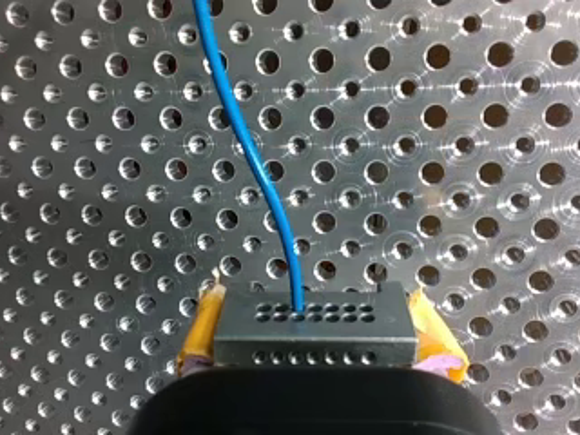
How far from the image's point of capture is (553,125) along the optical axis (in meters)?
0.187

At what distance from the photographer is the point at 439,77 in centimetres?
18.9

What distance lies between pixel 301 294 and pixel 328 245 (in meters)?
0.097

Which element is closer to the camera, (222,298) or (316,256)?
(222,298)

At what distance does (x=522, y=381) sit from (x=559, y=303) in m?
0.036

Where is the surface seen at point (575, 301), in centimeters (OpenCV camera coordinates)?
(10.6, 3.1, 19.9)

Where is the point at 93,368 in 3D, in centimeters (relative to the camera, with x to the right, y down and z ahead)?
(-9.2, 7.1, 25.7)

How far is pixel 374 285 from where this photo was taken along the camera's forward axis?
0.704 ft

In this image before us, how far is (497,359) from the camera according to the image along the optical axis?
211mm

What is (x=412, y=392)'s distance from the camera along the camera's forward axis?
79 millimetres

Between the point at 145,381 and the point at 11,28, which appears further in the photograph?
the point at 145,381

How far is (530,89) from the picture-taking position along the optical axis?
186 mm

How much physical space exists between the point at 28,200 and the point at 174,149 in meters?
0.073

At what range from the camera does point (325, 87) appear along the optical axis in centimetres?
19.9

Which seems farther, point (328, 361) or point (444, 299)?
point (444, 299)

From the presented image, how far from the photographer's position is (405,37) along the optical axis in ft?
0.618

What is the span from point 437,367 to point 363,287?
0.102 metres

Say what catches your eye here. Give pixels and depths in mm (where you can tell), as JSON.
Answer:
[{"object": "blue cable", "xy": [240, 136]}, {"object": "black connector", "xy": [314, 332], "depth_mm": 109}]
